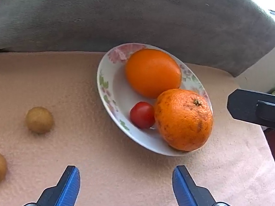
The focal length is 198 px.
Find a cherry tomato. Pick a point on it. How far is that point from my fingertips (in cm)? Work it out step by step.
Where the fingertips would meet: at (126, 169), depth ≈ 13.1 cm
Cherry tomato: at (142, 114), depth ≈ 23.0 cm
Forward = object depth − fingertip depth = 23.0 − 13.1 = 9.9 cm
Right of the fingertips ≈ 1.9 cm
Down from the fingertips ≈ -3.9 cm
Straight-line distance = √(forward² + right² + down²) = √(9.9² + 1.9² + (-3.9)²) = 10.8 cm
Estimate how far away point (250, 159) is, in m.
0.312
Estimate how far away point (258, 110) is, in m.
0.094
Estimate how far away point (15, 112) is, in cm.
19.2
